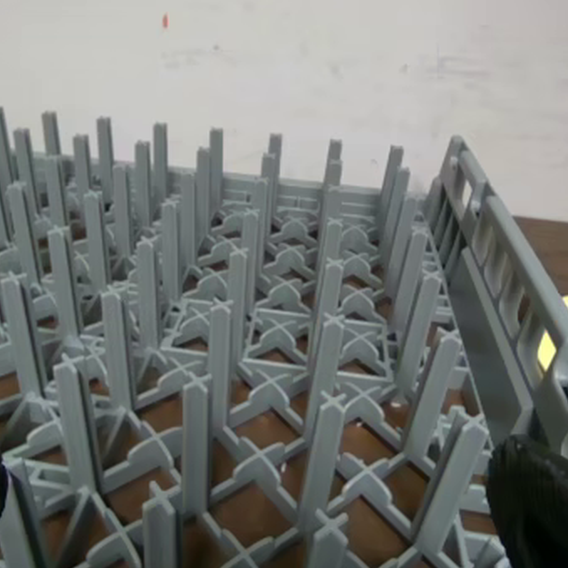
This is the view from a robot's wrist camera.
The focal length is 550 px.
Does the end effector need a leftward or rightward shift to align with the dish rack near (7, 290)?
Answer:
left
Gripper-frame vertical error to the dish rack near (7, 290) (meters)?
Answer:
down: 0.055
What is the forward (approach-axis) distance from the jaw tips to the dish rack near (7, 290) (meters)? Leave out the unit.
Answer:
0.171
